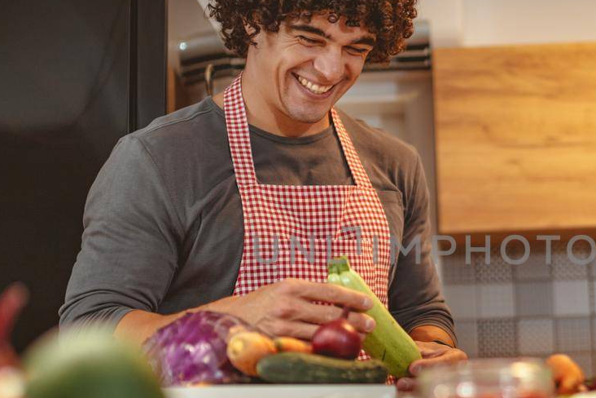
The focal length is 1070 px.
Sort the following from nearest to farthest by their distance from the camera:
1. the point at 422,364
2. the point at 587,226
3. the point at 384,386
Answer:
the point at 384,386 → the point at 422,364 → the point at 587,226

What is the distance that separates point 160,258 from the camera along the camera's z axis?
4.87 feet

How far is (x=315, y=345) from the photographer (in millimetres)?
1028

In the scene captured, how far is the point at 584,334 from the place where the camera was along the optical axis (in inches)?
130

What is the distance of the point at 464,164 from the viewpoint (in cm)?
311

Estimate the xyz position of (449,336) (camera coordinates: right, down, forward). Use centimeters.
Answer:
(23, 21, 161)

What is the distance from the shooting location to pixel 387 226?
167 centimetres

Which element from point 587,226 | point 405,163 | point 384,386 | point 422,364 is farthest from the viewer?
point 587,226

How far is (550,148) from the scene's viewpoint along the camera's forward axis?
308cm

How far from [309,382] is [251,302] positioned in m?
0.21

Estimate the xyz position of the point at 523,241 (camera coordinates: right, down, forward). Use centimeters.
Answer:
(70, 13, 331)

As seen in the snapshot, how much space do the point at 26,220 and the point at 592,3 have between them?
6.93 ft

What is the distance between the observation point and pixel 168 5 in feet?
7.23

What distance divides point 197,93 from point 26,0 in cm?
38

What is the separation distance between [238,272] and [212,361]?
614mm

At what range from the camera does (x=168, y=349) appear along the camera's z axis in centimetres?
98

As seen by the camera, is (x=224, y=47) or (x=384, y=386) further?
(x=224, y=47)

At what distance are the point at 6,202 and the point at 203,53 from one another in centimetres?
49

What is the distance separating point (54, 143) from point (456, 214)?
130 centimetres

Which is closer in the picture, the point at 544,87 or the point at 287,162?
the point at 287,162

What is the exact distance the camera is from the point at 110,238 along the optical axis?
4.71ft

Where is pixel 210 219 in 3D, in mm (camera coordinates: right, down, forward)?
(-123, 30, 1560)

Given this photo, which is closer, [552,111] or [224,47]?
[224,47]
